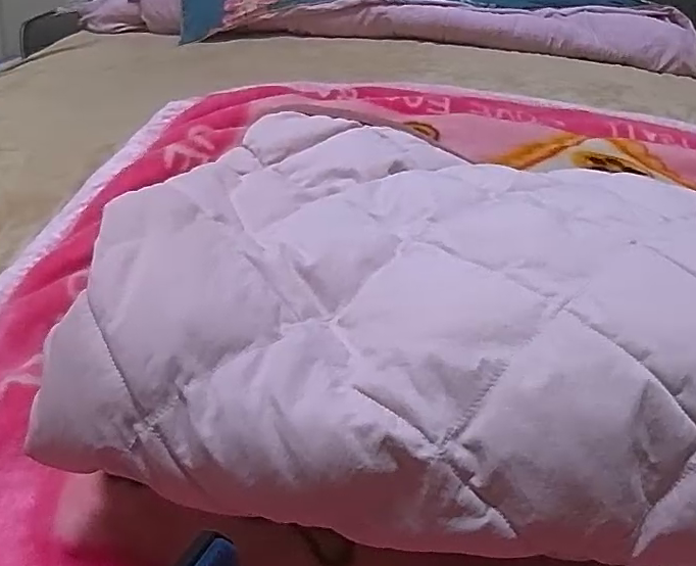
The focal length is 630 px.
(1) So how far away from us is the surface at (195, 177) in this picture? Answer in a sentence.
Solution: The picture puts the surface at (195, 177) at a depth of 31.8cm.
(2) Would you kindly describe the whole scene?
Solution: A pale pink quilted item lies folded on a bright pink patterned blanket, which is spread over a bed with a beige cover. At the far end of the bed there is some pinkish-purple bedding and a piece of blue fabric. Part of a dark object with a blue area shows at the bottom edge.
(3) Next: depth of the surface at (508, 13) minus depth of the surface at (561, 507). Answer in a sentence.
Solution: The range offset of the surface at (508, 13) beyond the surface at (561, 507) is 110.5cm.
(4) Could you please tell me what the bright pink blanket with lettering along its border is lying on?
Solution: It is lying on a bed with a beige cover.
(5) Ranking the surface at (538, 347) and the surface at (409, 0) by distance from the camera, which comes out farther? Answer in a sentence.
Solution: Of the surface at (538, 347) and the surface at (409, 0), the one farther from the camera is the surface at (409, 0).
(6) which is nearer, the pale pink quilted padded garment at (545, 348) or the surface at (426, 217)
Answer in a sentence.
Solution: Of the surface at (426, 217) and the pale pink quilted padded garment at (545, 348), the one nearer the lens is the pale pink quilted padded garment at (545, 348).
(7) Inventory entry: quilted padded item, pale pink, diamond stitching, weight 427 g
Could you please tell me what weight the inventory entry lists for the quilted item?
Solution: 427 g
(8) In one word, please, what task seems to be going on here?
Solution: Folding
